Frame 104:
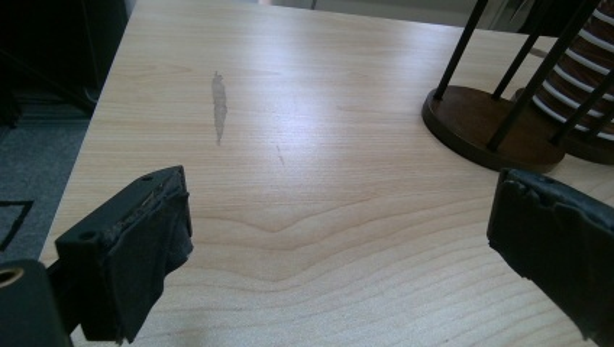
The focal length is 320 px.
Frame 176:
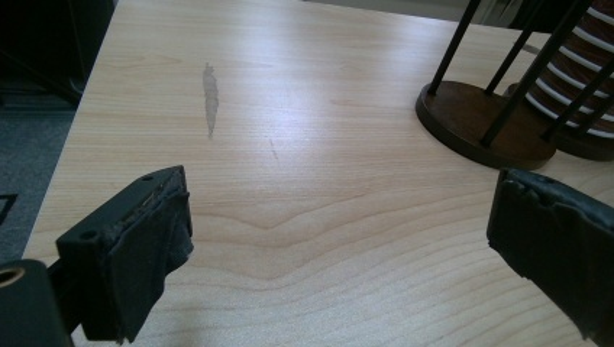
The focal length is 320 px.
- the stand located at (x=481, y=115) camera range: 24.7 centimetres
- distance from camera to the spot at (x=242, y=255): 13.4 centimetres
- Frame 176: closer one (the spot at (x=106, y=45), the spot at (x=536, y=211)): The spot at (x=536, y=211)
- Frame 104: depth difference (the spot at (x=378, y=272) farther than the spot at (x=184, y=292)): 2.1 centimetres
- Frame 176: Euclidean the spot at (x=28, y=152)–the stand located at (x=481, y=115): 125.5 centimetres
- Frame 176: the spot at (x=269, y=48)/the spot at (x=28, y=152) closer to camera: The spot at (x=269, y=48)
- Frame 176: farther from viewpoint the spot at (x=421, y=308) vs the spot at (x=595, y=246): The spot at (x=421, y=308)
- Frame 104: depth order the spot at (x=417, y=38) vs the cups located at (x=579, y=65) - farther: The spot at (x=417, y=38)
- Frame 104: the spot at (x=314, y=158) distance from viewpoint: 19.5 centimetres
